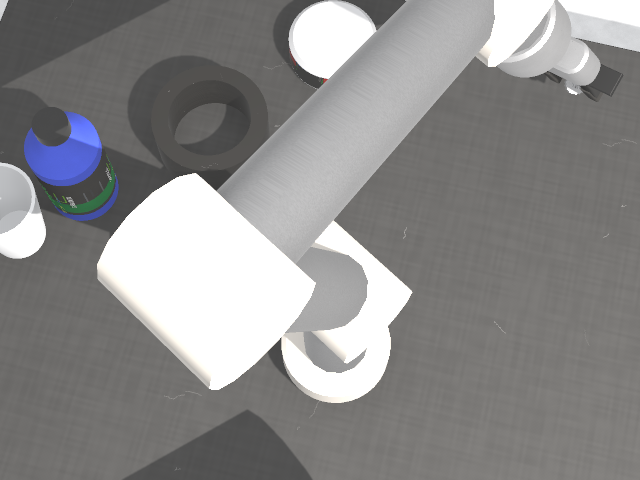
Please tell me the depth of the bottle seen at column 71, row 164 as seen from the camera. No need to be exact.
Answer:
That's 93 cm.
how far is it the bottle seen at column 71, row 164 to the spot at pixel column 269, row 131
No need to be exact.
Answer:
Roughly 20 cm in a straight line.
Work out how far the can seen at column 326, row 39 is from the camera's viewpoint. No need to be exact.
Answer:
106 cm or so.
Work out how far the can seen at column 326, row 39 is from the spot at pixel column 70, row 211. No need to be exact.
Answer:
Roughly 29 cm.
